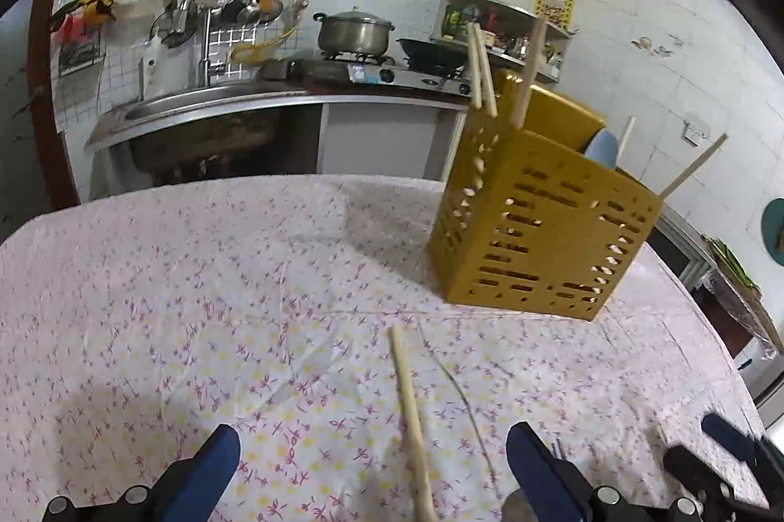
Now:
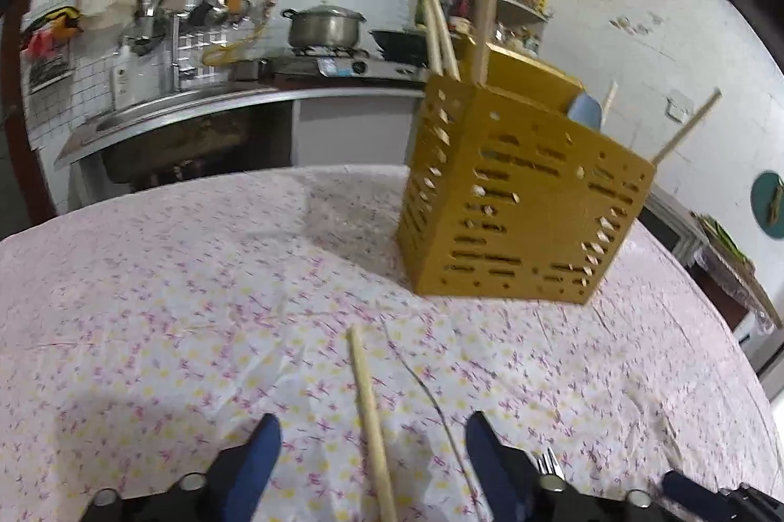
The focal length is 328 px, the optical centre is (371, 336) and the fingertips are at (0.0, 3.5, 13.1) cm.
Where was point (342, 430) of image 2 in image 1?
[385, 413]
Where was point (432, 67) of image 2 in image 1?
[473, 99]
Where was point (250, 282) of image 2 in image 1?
[301, 280]
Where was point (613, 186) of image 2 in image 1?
[623, 217]
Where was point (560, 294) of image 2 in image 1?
[570, 309]
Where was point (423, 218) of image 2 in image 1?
[457, 235]
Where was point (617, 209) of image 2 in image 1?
[625, 237]
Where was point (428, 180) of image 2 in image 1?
[464, 201]
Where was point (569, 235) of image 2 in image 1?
[582, 258]
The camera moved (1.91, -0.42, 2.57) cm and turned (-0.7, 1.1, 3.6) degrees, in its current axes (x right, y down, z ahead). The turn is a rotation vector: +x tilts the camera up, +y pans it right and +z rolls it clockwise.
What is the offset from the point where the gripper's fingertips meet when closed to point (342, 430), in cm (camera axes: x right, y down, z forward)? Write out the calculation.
In image 1: (385, 413)
Lens distortion: small
With the camera's turn undone = (385, 413) rotated by (0.7, -1.1, -3.6) degrees = (383, 408)
Shift in x = 383 - 342 = 41 px
Pixels from centre = 383 - 371 = 12 px
Depth = (focal length * move right - pixels from centre * move ahead) / shift = (328 * 1.91 - 12 * 2.57) / 41 = (626.48 - 30.84) / 41 = 595.64 / 41 = 14.5 cm
Right of the camera = (x - centre x) * depth / focal length = (342 - 371) * 14.5 / 328 = -1.3 cm
Down from the camera = (y - centre y) * depth / focal length = (430 - 336) * 14.5 / 328 = 4.2 cm
Offset = (right, down, depth) - fingertips = (-1.3, 4.2, 14.5) - (0.0, 3.5, 13.1) = (-1.3, 0.7, 1.4) cm
Between the fingers? maybe
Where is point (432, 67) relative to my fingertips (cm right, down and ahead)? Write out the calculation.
In image 1: (473, 99)
Lens distortion: too large to triangulate
Depth: about 14.8 cm
Right of the camera: about 3.8 cm
Down from the camera: about -16.6 cm
Offset = (right, down, depth) - fingertips = (3.8, -16.6, 14.8) - (0.0, 3.5, 13.1) = (3.8, -20.1, 1.7) cm
Between the fingers? no
